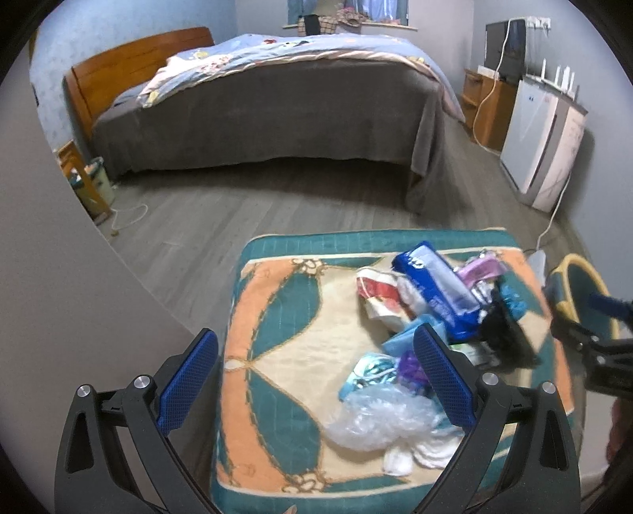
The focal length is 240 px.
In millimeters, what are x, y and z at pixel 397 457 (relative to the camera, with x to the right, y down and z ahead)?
(87, 213, 188)

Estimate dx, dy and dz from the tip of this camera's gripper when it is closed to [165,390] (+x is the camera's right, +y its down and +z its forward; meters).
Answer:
(-0.052, 0.010, -0.067)

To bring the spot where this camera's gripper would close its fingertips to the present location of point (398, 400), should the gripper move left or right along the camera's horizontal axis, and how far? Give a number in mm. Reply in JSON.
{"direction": "right", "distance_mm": 81}

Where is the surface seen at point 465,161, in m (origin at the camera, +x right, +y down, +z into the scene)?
(0.802, -0.537, 1.050)

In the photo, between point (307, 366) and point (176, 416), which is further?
point (307, 366)

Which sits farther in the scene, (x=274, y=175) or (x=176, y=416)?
(x=274, y=175)

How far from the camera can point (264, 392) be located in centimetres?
25.1

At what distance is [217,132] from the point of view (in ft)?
2.67

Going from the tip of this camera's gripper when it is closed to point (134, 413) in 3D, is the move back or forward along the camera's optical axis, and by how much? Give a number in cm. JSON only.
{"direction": "back", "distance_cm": 8.3}

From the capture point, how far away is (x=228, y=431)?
0.717 feet

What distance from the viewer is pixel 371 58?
517 millimetres

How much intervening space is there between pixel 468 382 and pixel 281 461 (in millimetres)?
238

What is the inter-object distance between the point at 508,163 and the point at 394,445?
1.37 m

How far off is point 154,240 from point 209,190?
1.047ft

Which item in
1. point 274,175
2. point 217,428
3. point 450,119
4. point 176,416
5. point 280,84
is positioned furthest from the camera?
point 450,119

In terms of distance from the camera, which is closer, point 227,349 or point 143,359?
point 143,359

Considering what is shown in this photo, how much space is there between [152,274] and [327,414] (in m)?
0.72

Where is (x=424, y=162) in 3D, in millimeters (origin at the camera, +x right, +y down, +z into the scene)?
(328, -299, 647)

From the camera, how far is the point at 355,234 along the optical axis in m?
0.39

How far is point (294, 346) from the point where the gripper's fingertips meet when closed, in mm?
176

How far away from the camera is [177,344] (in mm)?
253

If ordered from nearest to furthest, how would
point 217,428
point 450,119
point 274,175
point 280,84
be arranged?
1. point 217,428
2. point 280,84
3. point 274,175
4. point 450,119

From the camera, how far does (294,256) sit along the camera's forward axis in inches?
14.53

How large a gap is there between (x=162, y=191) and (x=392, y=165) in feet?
3.62

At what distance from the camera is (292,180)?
3.054 feet

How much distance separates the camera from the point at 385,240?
37.6cm

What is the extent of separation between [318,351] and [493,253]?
340mm
